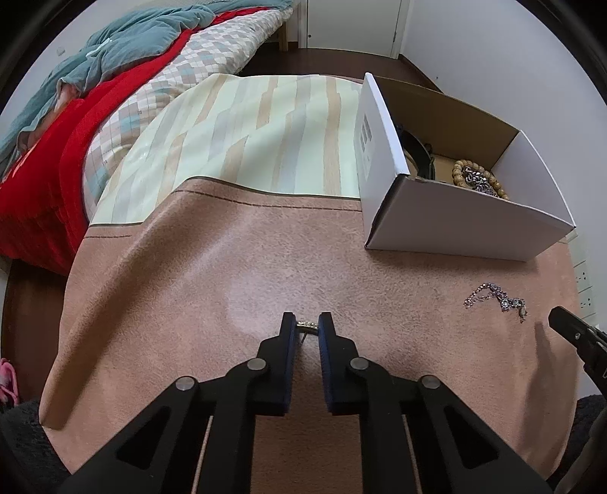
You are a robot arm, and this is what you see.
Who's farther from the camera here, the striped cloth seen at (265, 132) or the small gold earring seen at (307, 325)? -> striped cloth
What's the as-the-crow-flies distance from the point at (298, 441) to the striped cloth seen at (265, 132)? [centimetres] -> 21.3
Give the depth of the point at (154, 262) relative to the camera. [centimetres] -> 12.6
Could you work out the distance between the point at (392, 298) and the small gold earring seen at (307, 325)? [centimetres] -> 5.5
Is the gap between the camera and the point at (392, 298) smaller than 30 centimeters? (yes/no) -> yes
